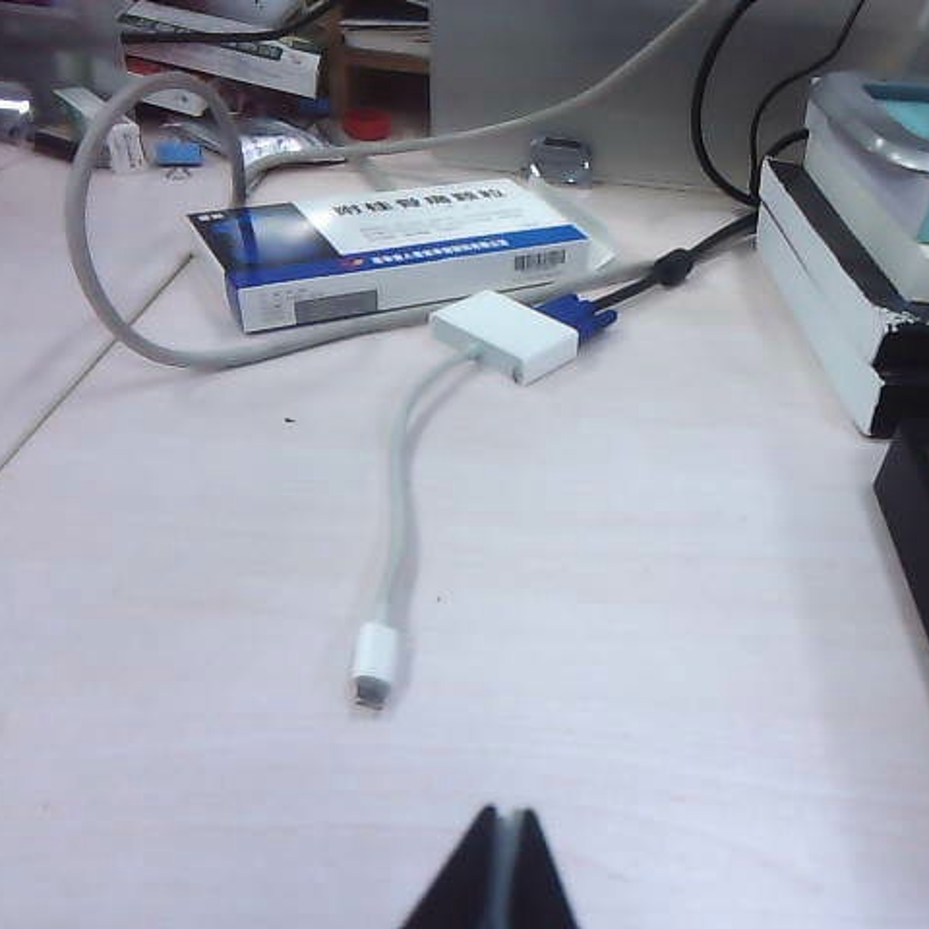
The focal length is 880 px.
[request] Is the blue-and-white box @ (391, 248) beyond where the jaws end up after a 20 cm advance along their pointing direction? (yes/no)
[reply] Yes.
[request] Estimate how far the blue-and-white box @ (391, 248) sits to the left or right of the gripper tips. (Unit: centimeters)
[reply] 9.6 cm left.
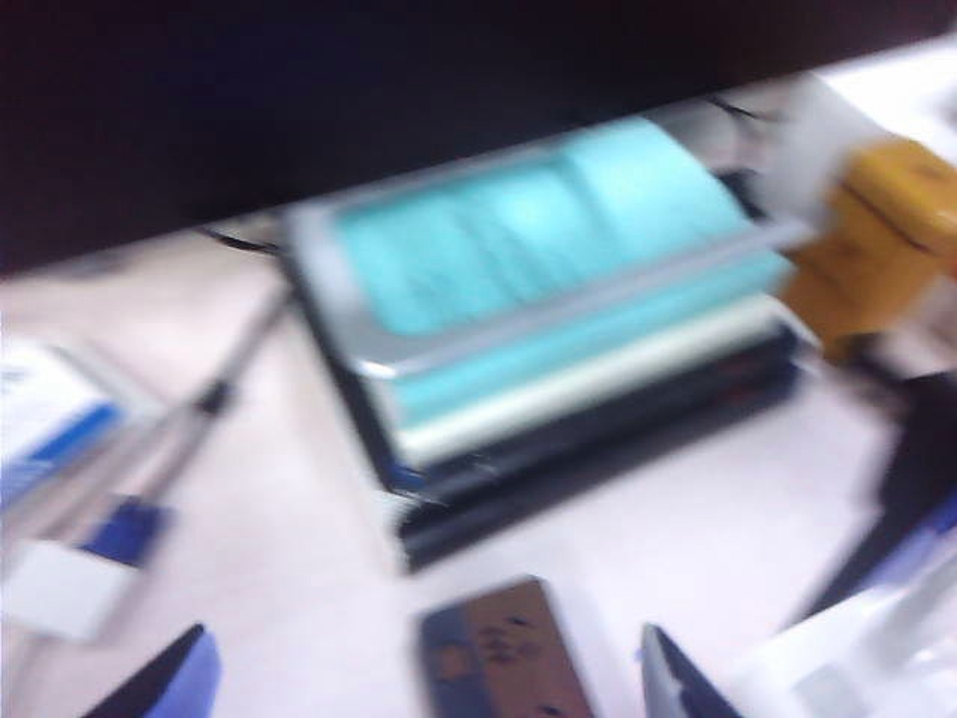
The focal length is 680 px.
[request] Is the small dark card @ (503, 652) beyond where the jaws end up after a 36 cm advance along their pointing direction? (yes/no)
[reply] No.
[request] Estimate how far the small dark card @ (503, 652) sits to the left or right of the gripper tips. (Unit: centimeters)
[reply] 1.3 cm right.
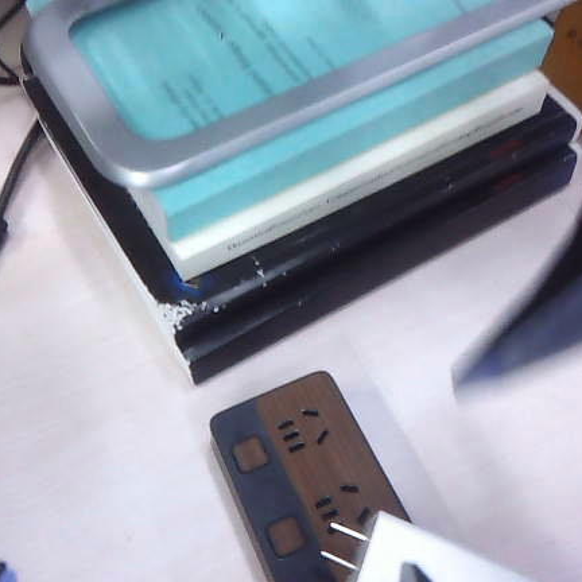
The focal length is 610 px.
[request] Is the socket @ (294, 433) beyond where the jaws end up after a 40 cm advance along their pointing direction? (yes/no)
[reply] No.
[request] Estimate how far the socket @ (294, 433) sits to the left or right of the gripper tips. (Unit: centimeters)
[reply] 2.2 cm right.
